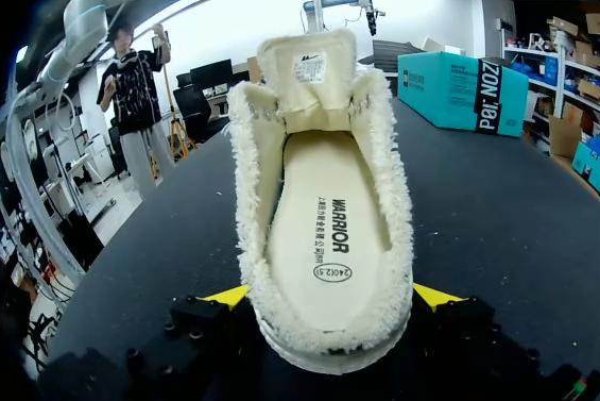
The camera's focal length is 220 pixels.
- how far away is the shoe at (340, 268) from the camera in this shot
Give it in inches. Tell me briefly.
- Roughly 3.5 in.
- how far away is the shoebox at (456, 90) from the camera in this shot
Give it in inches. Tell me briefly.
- Roughly 12.3 in.
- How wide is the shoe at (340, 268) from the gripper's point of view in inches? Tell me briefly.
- I'd put it at 2.9 in.
